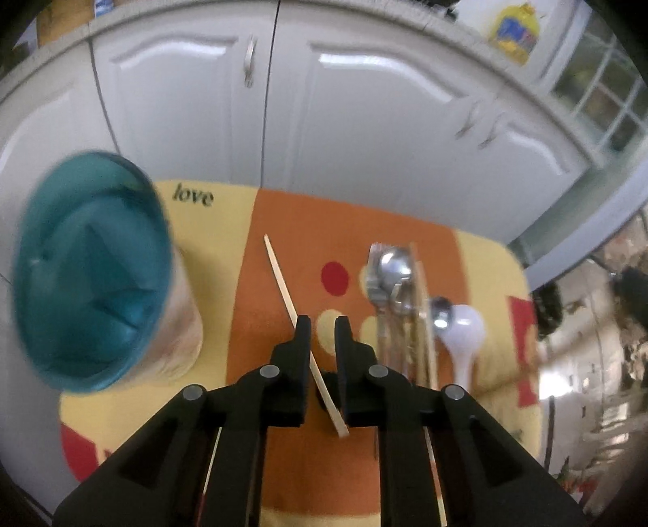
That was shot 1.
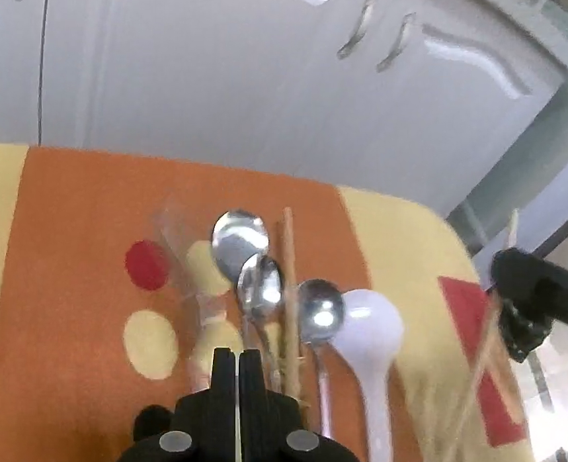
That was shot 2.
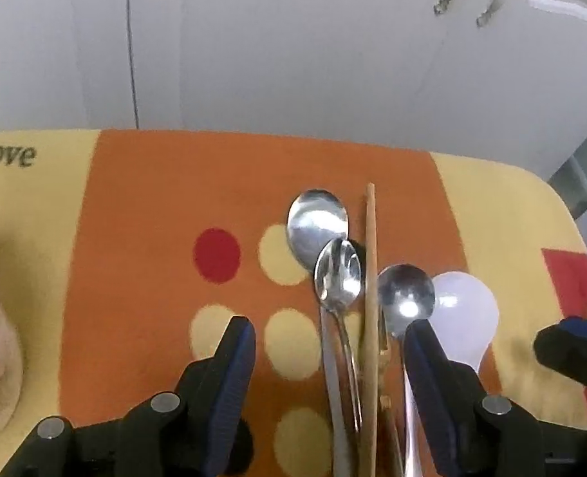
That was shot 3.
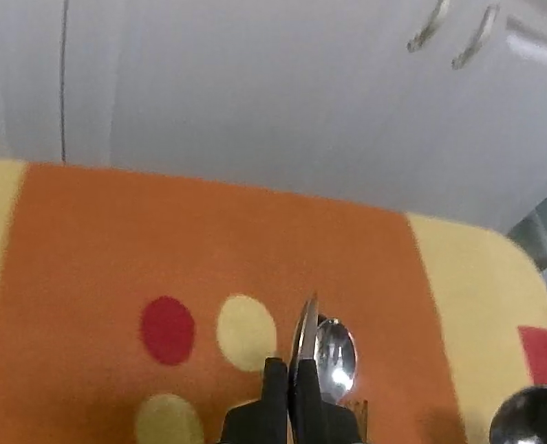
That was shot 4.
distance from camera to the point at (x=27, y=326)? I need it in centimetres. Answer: 17.4 centimeters.
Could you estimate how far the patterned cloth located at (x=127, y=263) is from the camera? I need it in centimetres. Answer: 21.3 centimeters.
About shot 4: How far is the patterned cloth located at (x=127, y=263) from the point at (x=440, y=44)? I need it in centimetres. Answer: 47.0 centimeters.
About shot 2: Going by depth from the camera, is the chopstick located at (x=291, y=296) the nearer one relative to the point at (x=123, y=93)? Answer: Yep.
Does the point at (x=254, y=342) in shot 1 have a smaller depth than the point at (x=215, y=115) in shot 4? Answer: Yep.
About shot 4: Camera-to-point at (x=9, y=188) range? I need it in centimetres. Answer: 21.5 centimeters.
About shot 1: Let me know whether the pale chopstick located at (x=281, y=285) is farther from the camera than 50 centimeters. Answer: Nope.
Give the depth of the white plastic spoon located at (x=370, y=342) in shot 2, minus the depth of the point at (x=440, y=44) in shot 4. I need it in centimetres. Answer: -22.2 centimeters.
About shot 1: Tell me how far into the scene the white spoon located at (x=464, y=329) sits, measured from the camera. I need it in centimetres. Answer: 22.7 centimeters.
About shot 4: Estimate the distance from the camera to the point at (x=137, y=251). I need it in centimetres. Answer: 22.0 centimeters.
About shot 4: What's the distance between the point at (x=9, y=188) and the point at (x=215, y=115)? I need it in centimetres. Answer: 37.2 centimeters.
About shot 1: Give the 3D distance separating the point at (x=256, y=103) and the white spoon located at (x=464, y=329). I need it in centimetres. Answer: 52.9 centimeters.
